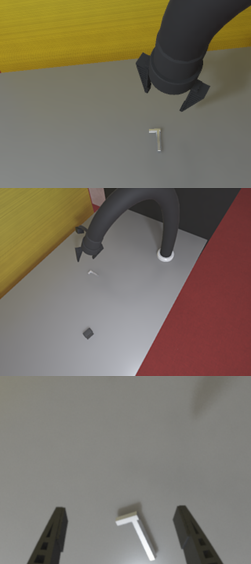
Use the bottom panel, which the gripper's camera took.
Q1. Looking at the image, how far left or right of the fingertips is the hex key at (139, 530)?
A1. 1.0 in right

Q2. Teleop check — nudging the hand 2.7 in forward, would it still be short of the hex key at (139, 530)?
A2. no

